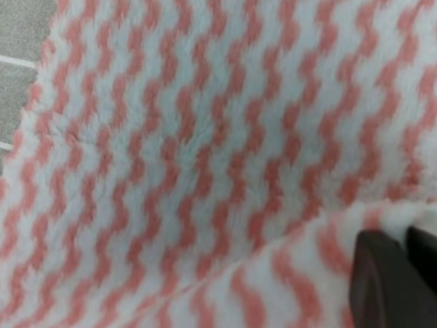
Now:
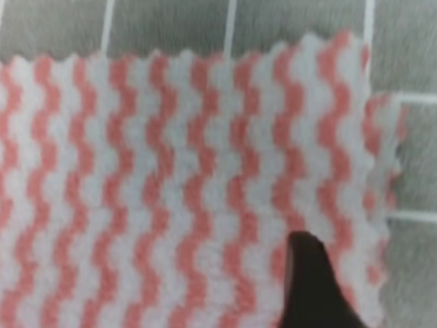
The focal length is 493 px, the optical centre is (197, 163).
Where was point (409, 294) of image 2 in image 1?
out of view
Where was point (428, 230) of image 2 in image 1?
out of view
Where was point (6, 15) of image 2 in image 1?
out of view
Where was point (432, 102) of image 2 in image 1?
out of view
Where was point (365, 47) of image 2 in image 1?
out of view
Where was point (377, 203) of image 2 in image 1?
out of view
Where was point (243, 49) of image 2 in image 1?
out of view
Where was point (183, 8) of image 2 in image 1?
out of view
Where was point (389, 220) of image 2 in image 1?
out of view
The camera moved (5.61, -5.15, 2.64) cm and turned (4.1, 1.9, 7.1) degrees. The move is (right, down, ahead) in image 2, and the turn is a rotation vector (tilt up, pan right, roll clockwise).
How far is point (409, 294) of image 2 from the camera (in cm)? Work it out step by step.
Match in image 1: out of view, so can't triangulate
Estimated depth ≈ 15.4 cm
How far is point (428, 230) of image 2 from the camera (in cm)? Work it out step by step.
Match in image 1: out of view, so can't triangulate
Estimated depth ≈ 15.6 cm
